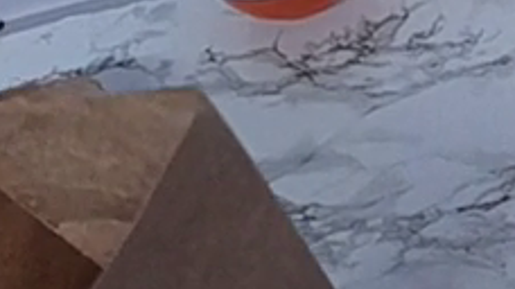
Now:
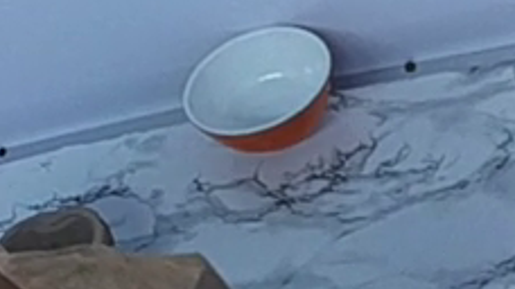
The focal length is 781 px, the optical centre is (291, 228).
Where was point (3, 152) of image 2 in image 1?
[1, 25]
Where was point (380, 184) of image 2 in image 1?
[413, 56]
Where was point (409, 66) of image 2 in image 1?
out of view
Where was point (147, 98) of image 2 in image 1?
out of view
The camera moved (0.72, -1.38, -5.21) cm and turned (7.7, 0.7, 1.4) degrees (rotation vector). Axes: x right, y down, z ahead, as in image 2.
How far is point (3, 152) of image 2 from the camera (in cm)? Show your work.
Match in image 1: (1, 25)
Lens distortion: too large to triangulate
Depth: about 75.4 cm
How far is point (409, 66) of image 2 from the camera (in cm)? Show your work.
Match in image 1: out of view, so can't triangulate
Depth: about 62.7 cm
